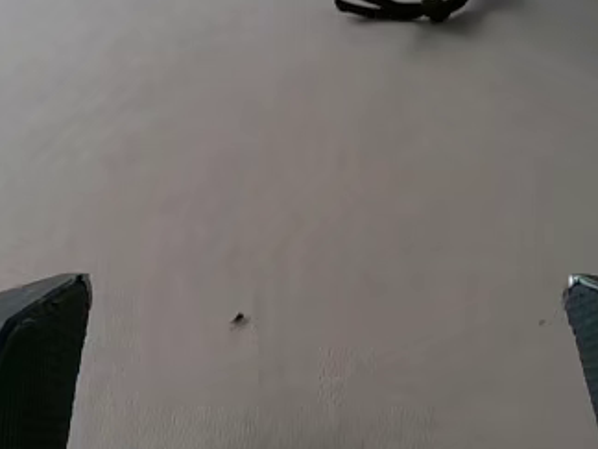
Query: Are the camera and the point at [394, 97] separated by more than 400 mm?
Result: No.
Query: Now find how far the point at [198, 39] is from the point at [314, 329].
Result: 95 mm.
Query: Straight-line distance, the point at [4, 30] to the point at [314, 215]?
Result: 103 mm.
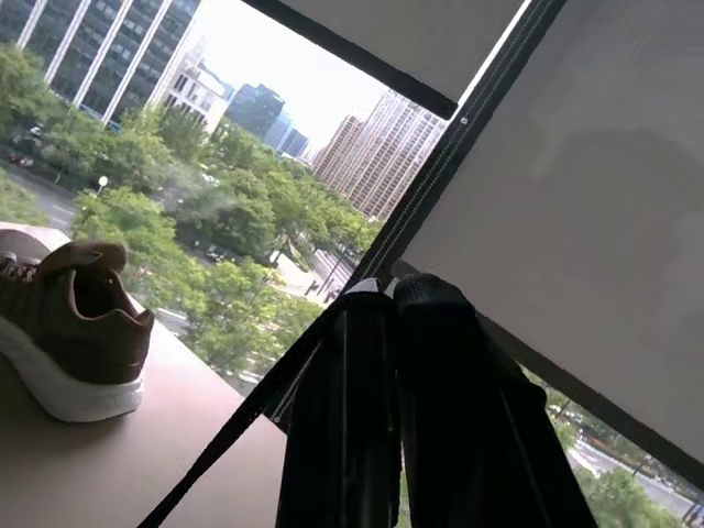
Query: Are the camera and the point at [440, 174] separated by more than 1000 mm?
Result: No.
Query: Now find how far the point at [365, 298] is from the point at [127, 231].
Result: 1194 mm.
Query: Straight-line distance, the point at [646, 340] to the point at [427, 166]?
Result: 389 mm.
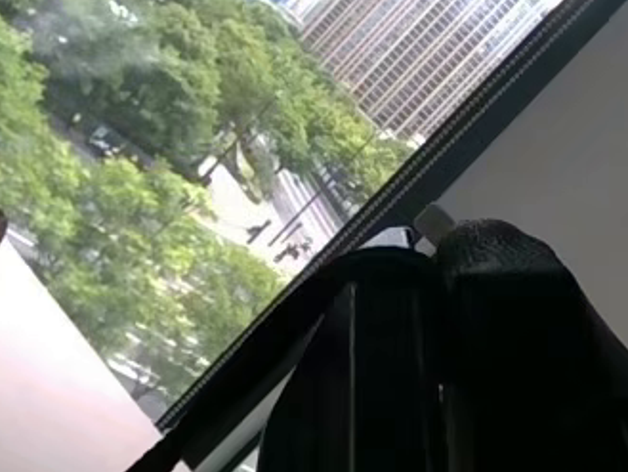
Query: Are the camera and the point at [627, 427] separated by more than 30 mm?
Result: Yes.
Query: Now find how far the point at [325, 348] is from the point at [394, 364].
Result: 8 mm.
Query: Straight-line distance, the point at [627, 427] to the point at [523, 258]?
Result: 22 mm.
